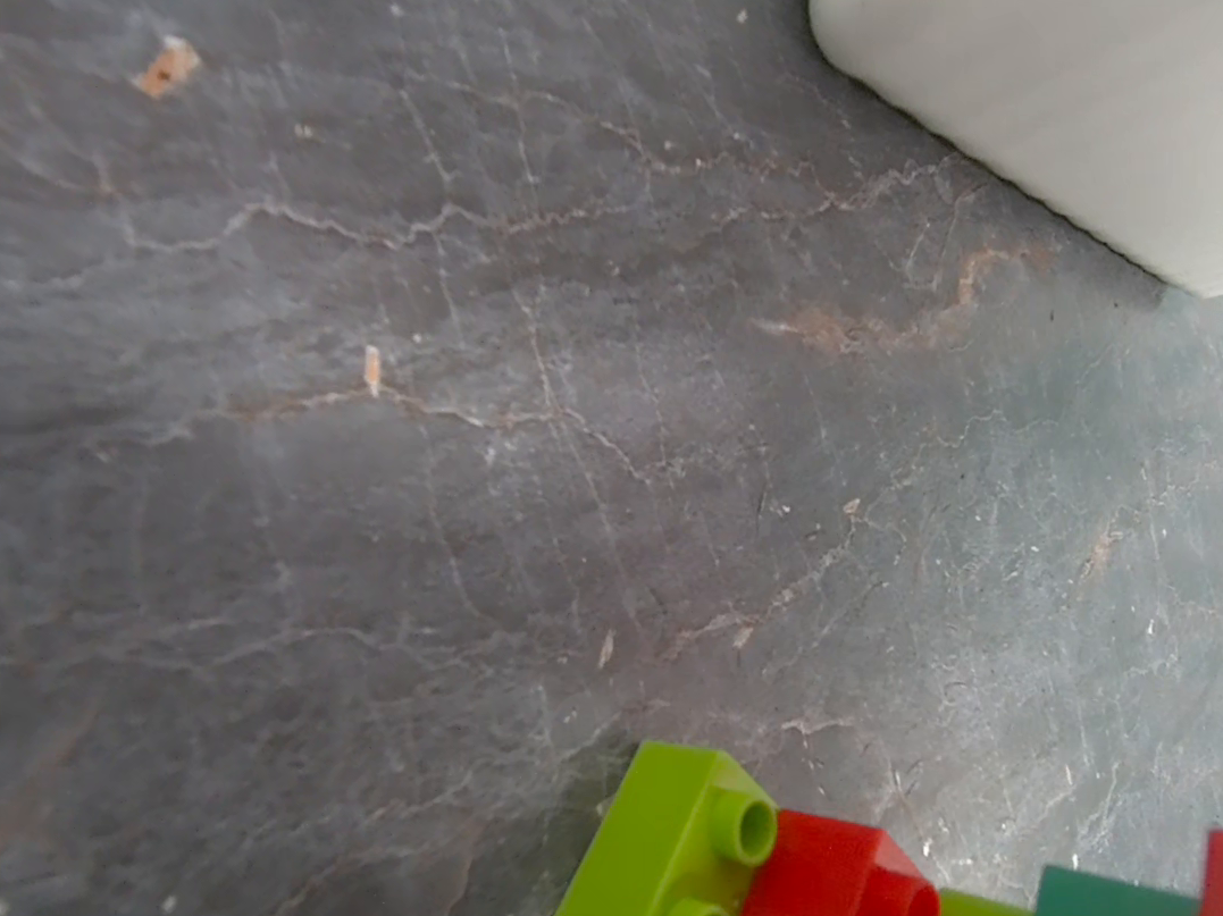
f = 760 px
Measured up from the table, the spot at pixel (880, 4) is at 21 mm.
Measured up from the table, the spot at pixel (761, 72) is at 0 mm.
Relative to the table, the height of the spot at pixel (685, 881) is 19 mm.
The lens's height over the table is 103 mm.
